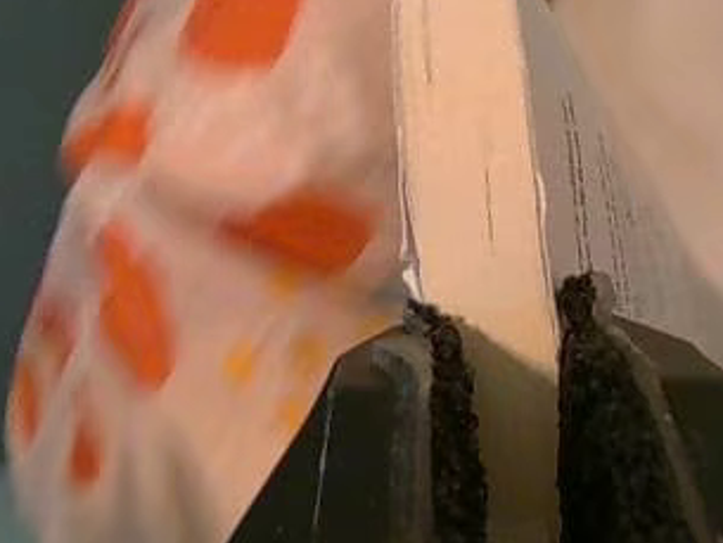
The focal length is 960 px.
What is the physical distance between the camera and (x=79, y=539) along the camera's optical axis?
437mm

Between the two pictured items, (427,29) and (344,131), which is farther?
(344,131)

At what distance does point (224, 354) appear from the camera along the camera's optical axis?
36.0 cm

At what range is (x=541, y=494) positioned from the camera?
0.091 metres

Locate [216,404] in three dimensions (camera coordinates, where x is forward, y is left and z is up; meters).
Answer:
(0.360, 0.054, -0.050)

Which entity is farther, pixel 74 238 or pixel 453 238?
pixel 74 238

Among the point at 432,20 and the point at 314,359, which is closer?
the point at 432,20

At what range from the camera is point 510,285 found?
0.098 m

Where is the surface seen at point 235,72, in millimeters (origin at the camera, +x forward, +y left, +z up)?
(387, 50, 80)

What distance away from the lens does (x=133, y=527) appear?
39.2 centimetres

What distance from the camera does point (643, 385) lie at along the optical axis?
2.99 inches

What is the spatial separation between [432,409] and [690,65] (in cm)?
33.5

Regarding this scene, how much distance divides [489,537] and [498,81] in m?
0.050

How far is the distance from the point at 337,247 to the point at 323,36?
8.5cm

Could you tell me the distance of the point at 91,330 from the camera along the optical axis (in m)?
0.412

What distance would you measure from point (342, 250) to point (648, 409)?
310 millimetres

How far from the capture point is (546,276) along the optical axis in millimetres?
98
